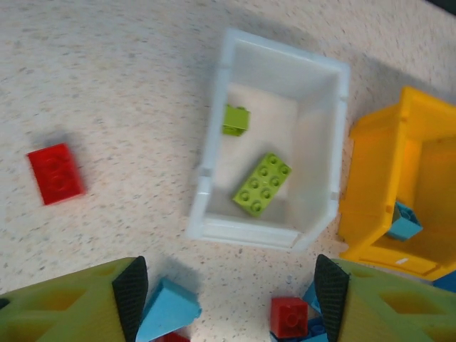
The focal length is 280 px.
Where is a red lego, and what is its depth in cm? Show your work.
Location: (59, 181)
Edge pixels: (47, 147), (65, 198)
Apparent span = sqrt((65 - 47)^2 + (198 - 147)^2) = 54 px
Actual span: about 4.7 cm
Depth = focal length * actual span / apparent span = 280 * 4.7 / 54 = 24.4 cm
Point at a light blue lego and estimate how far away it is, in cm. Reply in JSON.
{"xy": [406, 226], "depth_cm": 30.8}
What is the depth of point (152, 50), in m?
0.292
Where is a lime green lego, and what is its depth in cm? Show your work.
Location: (257, 192)
Edge pixels: (244, 208), (281, 160)
Apparent span = sqrt((281 - 244)^2 + (208 - 160)^2) = 61 px
Actual span: about 6.4 cm
Depth = focal length * actual span / apparent span = 280 * 6.4 / 61 = 29.4 cm
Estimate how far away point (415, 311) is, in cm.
6.3
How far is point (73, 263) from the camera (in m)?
0.253
